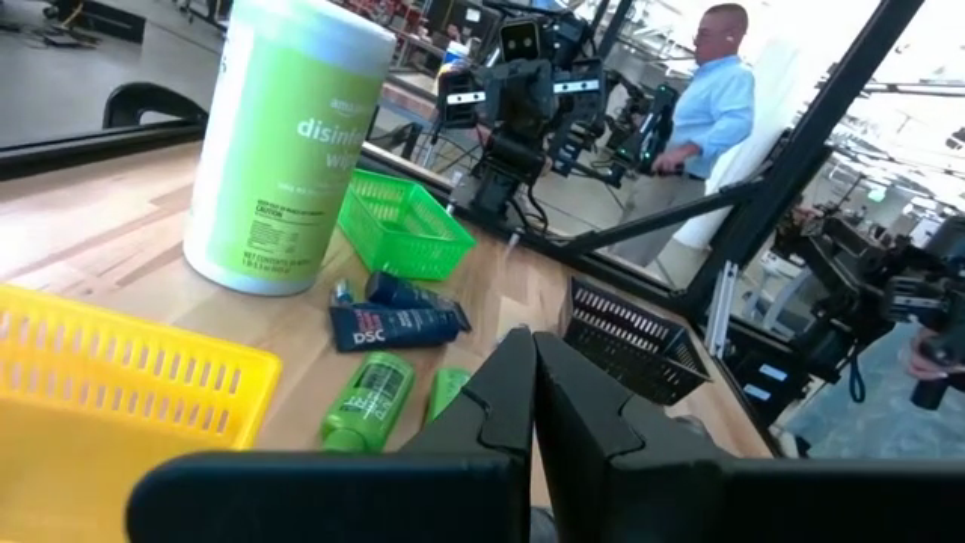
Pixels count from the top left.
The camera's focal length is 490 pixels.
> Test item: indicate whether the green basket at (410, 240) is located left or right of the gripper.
For the green basket at (410, 240), it's left.
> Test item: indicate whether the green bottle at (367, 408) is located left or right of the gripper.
For the green bottle at (367, 408), it's left.
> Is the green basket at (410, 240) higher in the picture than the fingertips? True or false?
True.
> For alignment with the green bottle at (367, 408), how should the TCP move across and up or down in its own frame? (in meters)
Move 0.082 meters left and 0.121 meters down.
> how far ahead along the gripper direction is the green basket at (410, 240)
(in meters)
Still 0.371 meters.
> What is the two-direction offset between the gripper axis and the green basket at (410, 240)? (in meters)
Go 0.085 meters left and 0.077 meters down.
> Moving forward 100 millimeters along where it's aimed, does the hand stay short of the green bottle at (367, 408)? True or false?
True
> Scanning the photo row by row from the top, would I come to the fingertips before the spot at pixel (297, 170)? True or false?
False.
